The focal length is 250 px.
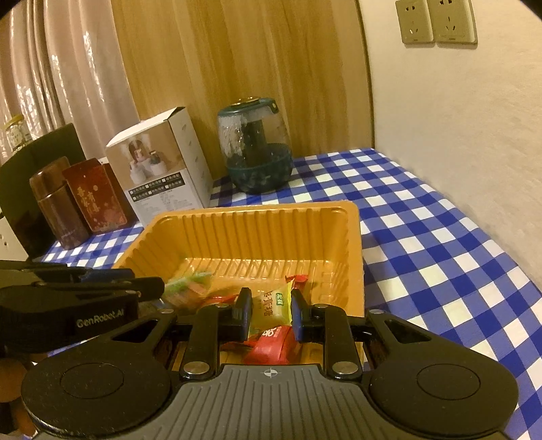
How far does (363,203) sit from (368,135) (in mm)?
266

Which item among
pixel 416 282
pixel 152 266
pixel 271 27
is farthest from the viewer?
pixel 271 27

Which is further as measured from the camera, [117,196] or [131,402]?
[117,196]

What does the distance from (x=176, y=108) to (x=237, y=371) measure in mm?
465

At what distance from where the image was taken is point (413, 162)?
1.384ft

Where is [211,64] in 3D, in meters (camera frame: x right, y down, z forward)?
(-0.119, -0.338, 0.413)

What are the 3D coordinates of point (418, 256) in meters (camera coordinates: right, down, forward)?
(0.179, 0.027, 0.270)

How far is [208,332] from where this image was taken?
0.074 metres

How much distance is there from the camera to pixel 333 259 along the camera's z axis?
0.290 meters

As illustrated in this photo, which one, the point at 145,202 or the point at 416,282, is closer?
the point at 416,282

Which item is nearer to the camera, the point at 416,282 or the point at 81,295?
the point at 81,295

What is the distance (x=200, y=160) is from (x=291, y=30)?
0.335 meters

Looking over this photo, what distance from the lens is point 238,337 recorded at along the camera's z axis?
0.091 meters

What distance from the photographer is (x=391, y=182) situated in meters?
0.413

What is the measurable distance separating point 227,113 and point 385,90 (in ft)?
1.082

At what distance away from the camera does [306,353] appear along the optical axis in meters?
0.207

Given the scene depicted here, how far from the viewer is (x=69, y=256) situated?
434 millimetres

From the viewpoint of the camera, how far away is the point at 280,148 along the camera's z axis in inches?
16.59

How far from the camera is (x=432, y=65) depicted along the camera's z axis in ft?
0.871

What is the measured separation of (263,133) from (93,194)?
36.1 cm

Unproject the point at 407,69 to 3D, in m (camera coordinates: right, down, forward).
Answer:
(0.241, -0.292, 0.330)

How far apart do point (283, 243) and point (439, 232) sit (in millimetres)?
216

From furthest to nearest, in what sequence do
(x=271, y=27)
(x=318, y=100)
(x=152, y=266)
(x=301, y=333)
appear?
(x=318, y=100) → (x=271, y=27) → (x=152, y=266) → (x=301, y=333)
